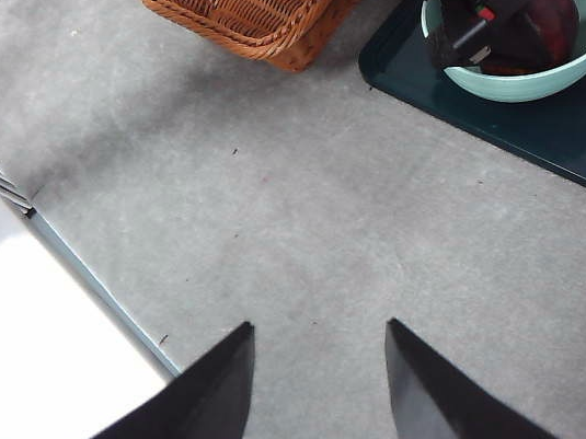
In the depth comparison of the surface at (167, 305) and the bowl located at (533, 80), the closer one is the bowl located at (533, 80).
The z-distance from the camera to the plum located at (558, 14) is 11.1 inches.
From the camera, the surface at (208, 169) is more distant than the surface at (399, 269) by 3.9 inches.
